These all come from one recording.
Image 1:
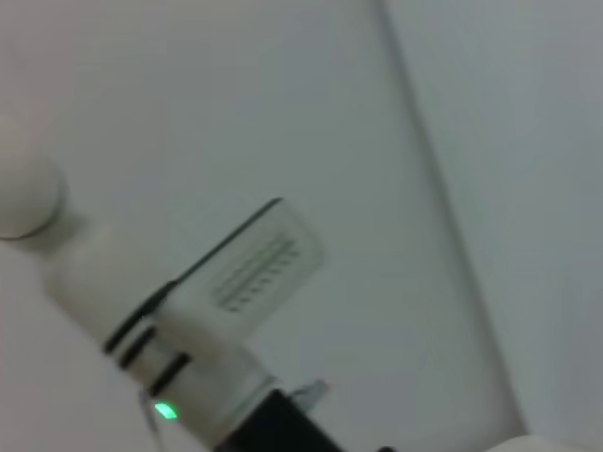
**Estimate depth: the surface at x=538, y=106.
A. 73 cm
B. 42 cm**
A.

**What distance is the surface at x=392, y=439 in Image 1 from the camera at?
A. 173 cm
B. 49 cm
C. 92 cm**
C.

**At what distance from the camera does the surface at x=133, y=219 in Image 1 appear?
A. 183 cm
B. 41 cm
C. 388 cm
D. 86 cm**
D.

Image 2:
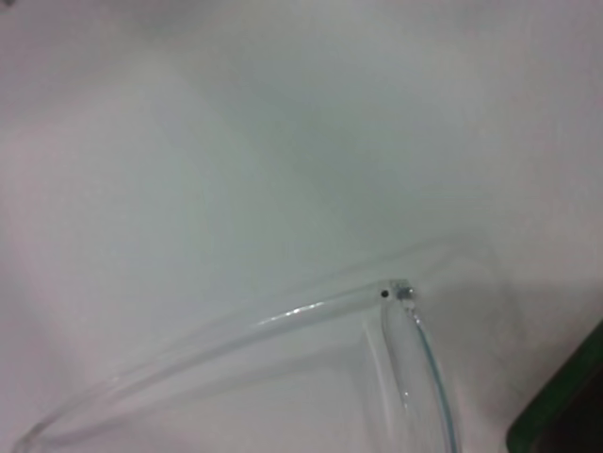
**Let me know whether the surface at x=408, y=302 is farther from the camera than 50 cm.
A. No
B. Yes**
A.

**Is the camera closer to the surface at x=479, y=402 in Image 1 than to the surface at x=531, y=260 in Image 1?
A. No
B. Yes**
A.

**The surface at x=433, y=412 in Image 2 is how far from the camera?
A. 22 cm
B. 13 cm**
A.

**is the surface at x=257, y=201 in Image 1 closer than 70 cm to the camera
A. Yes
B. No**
B.

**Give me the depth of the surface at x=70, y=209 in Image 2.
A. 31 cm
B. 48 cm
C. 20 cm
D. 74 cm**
C.

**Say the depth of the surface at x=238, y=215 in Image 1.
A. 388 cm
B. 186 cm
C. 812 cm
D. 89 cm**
D.

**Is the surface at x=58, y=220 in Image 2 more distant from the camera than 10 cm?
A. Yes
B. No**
A.

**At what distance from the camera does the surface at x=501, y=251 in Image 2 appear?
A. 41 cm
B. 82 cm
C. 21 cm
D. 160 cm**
C.

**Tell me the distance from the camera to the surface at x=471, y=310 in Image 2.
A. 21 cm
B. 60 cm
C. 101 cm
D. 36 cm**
A.

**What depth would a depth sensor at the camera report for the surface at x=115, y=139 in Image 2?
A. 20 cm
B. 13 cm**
A.

